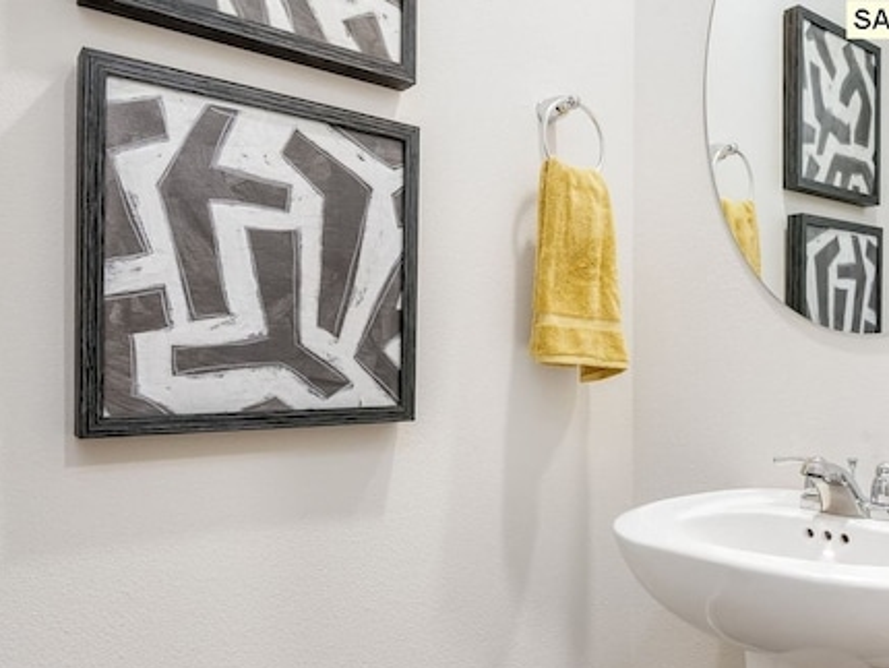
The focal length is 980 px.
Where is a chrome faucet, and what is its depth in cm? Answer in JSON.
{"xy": [848, 491], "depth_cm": 133.9}
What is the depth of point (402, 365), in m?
1.402
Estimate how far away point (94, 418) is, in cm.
114.2
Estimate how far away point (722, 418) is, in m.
1.607
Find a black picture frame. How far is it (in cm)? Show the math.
Position in the image: (240, 257)
Edge pixels: (87, 50), (360, 422)
Size in pixels = √((360 − 87)² + (422 − 50)²) = 461 px
True size ≈ 59.1 cm
Distance = focal length × true size ÷ size in pixels = 980 × 59.1 ÷ 461 = 125.6 cm
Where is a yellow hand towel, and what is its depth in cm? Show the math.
Position in the image: (577, 276)
Edge pixels: (569, 166), (584, 381)
Size in pixels = √((584 − 569)² + (381 − 166)²) = 216 px
True size ≈ 33.5 cm
Distance = focal length × true size ÷ size in pixels = 980 × 33.5 ÷ 216 = 152.0 cm
